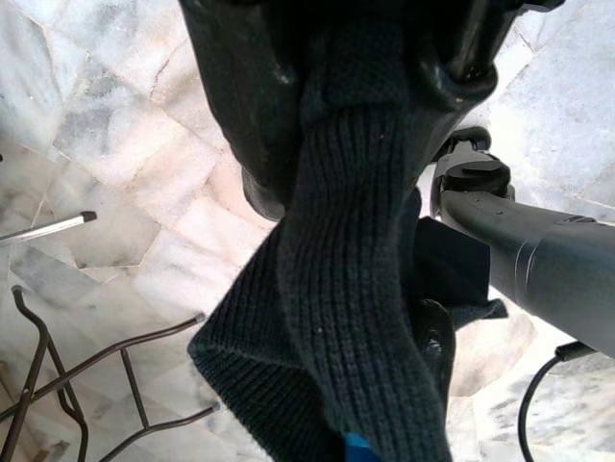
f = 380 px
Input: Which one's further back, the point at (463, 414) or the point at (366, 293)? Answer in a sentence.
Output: It would be the point at (463, 414).
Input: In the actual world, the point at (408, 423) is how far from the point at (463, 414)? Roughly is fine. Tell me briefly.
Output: Straight line: 1201mm.
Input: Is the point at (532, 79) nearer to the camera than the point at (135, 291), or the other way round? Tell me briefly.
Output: The point at (532, 79), by the look of it.
